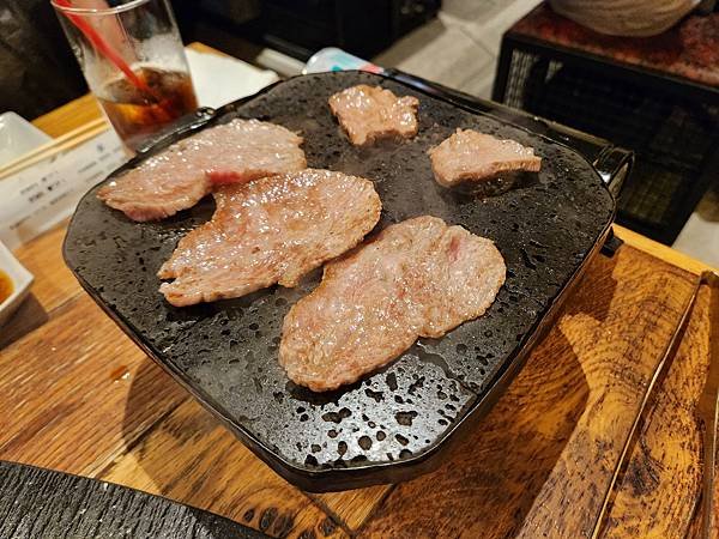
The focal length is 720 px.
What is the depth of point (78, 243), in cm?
34.5
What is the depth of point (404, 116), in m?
0.390
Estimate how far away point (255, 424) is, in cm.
28.6
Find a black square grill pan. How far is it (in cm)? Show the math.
Location: (409, 383)
Opposite edges: (136, 340), (605, 235)
Span in pixels = sqrt((605 - 136)^2 + (340 - 235)^2) = 481 px
Physical span: about 21.0 cm
Depth = focal length * physical span / span in pixels = 720 * 21.0 / 481 = 31.4 cm
